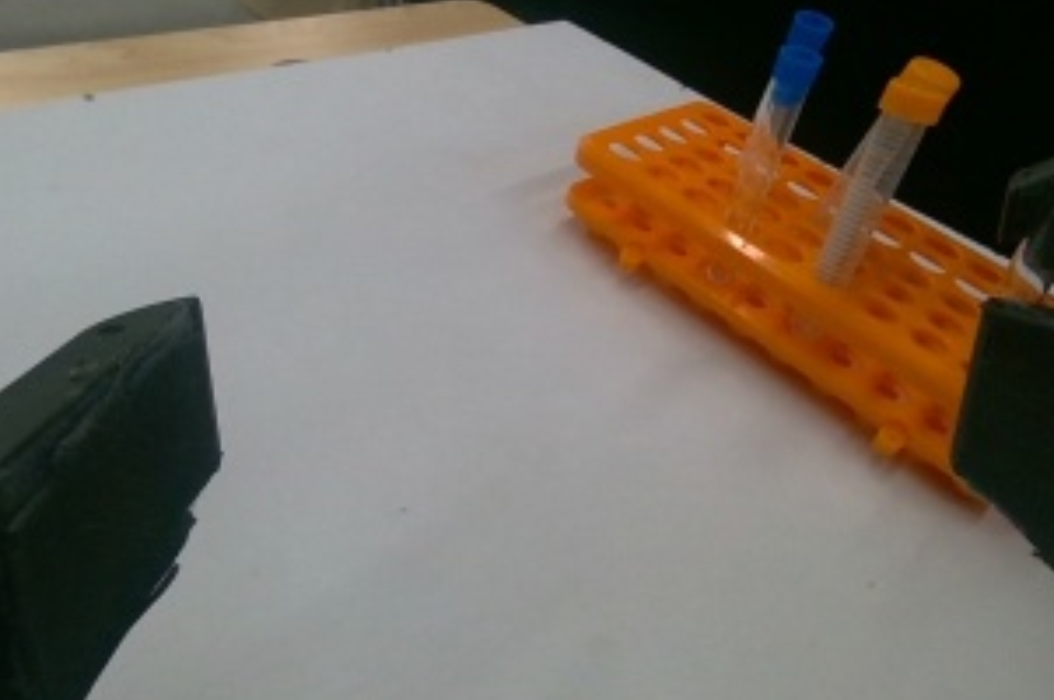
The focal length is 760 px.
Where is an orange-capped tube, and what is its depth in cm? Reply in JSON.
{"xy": [884, 155], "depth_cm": 28.8}
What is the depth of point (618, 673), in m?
0.220
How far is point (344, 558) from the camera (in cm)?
22.7
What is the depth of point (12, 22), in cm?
179.1
